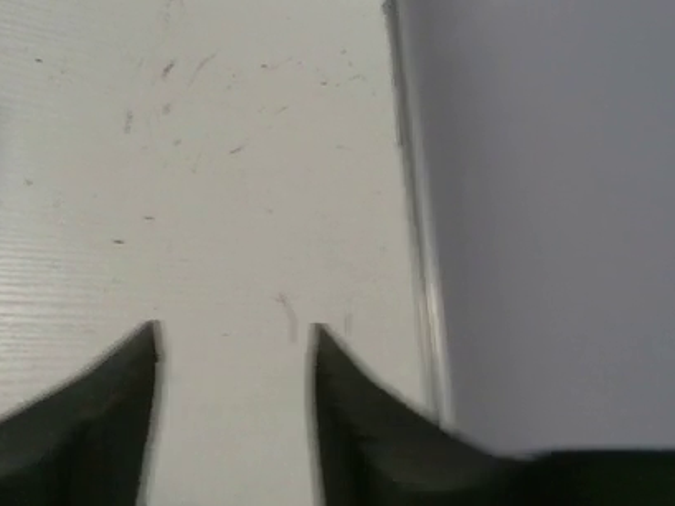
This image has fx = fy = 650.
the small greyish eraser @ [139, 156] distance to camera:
Not visible
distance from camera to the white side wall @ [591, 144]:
40.2 cm
